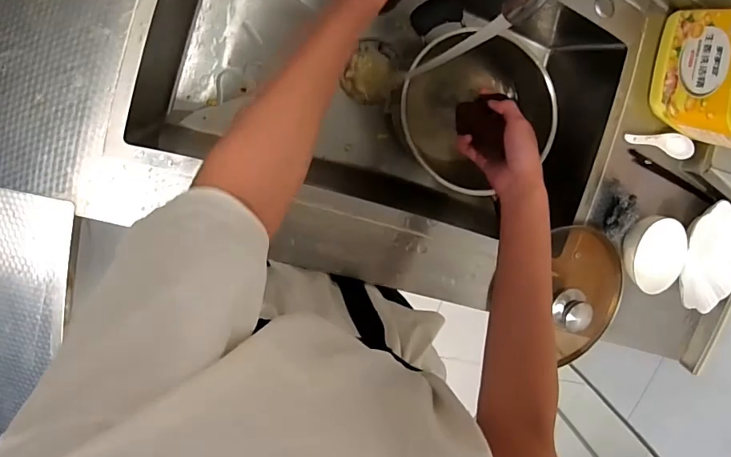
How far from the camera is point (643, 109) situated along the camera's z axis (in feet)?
2.188

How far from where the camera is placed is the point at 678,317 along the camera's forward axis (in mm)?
856

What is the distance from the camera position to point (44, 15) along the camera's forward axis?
0.470 meters

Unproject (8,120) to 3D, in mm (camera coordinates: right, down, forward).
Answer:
(-443, -155, 496)

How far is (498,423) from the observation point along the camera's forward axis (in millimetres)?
426

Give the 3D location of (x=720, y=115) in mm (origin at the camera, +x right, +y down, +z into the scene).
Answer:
(466, -164, 514)

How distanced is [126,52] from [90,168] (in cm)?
15.0

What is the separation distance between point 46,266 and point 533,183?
614mm

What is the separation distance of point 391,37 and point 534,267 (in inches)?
19.00

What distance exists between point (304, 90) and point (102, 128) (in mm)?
311

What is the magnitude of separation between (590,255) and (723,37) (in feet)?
1.309

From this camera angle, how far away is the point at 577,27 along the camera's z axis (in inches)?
27.58

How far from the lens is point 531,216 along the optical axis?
507mm

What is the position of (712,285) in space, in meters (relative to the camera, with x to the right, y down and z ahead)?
(0.653, 0.080, 0.752)

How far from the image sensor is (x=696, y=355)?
0.809 meters

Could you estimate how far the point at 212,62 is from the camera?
708 millimetres

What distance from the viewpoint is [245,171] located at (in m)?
0.356
